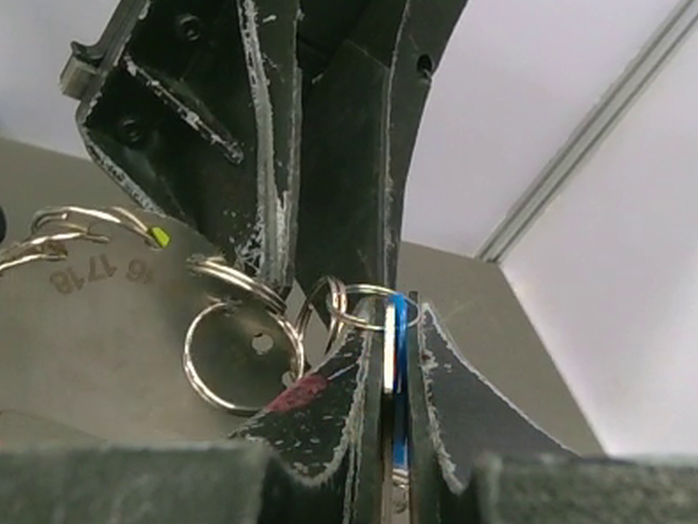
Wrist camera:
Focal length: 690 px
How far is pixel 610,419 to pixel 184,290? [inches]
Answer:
Looks like 33.1 inches.
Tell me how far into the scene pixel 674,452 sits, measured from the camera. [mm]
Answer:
The camera is 793 millimetres from pixel 674,452.
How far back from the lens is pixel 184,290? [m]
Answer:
Roughly 0.144 metres.
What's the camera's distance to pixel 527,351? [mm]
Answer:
Depth: 925 millimetres.
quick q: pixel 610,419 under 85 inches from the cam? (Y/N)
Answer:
Y.
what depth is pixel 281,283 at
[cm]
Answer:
I'd say 14.0 centimetres.
